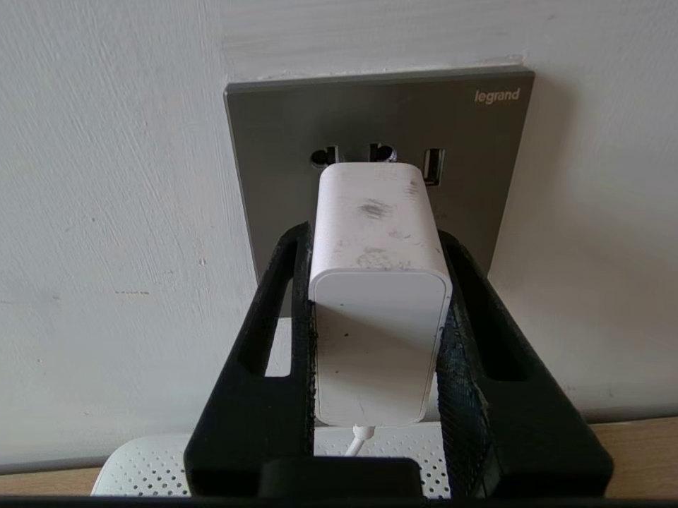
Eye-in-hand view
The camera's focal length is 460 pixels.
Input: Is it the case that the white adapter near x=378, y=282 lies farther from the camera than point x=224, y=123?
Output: no
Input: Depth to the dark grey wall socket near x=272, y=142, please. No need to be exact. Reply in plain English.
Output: The camera is 0.13 m from the dark grey wall socket near x=272, y=142.
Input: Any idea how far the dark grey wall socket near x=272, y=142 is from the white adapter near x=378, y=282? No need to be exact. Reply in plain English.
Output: Approximately 0.06 m.
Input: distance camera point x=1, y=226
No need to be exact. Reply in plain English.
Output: Close to 0.15 m.
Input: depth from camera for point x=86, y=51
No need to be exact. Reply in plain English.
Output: About 0.12 m.
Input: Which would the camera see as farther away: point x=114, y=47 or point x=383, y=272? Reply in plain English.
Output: Point x=114, y=47 is further.
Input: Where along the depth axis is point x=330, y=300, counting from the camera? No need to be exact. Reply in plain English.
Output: I'd estimate 0.10 m.
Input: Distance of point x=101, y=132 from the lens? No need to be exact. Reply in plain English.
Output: Close to 0.13 m.
